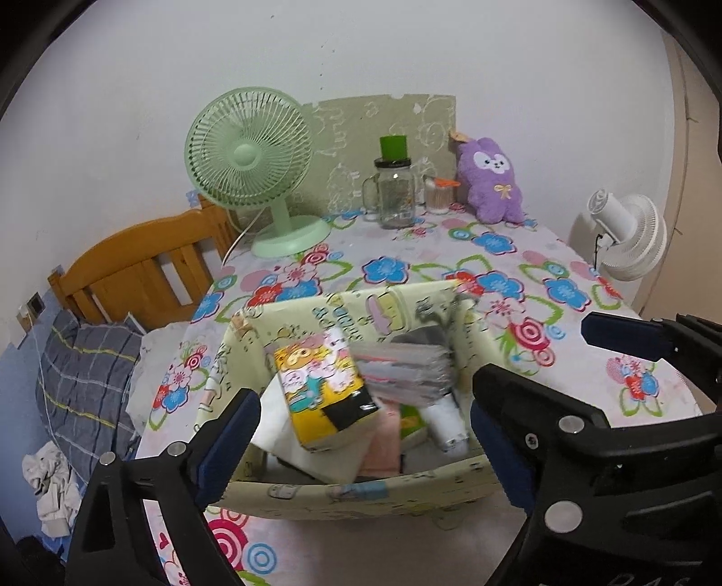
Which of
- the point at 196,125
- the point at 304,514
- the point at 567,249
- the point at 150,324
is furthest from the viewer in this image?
the point at 150,324

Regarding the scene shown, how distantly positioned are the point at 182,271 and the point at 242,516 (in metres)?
0.710

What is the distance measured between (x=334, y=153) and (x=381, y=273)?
348 mm

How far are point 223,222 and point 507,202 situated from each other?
0.654 meters

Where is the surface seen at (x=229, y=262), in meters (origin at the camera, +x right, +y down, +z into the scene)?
(-0.283, -0.110, 0.529)

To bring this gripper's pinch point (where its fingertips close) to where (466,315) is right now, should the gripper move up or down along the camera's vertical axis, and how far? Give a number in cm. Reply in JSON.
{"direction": "up", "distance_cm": 3.4}

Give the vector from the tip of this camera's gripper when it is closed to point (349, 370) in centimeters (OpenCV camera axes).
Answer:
(-0.9, 0.1, 4.3)

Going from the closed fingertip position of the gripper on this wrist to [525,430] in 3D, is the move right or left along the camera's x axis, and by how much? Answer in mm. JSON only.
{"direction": "right", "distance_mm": 45}

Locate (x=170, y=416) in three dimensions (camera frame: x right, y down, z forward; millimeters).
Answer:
(-229, 120, 254)

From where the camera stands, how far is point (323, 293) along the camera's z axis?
0.403 meters

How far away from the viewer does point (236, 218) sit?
62.2 cm

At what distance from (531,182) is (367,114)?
1.568 feet

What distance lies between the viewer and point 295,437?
0.558ft

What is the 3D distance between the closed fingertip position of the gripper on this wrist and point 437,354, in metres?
0.064

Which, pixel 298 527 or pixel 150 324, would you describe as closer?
pixel 298 527

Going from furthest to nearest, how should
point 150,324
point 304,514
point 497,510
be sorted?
1. point 150,324
2. point 497,510
3. point 304,514

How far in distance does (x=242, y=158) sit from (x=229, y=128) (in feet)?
0.186

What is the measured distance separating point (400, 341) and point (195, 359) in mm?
279

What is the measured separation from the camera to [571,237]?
0.725 meters

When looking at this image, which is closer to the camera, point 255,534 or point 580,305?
point 255,534

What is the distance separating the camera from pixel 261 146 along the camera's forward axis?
33.9 cm

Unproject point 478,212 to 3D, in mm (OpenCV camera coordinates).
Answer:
(248, -224, 540)

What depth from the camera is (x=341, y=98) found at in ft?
1.551

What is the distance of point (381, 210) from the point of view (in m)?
0.521

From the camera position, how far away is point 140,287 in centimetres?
66.9

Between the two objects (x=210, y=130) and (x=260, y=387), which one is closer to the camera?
(x=260, y=387)

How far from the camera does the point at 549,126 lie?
0.498m
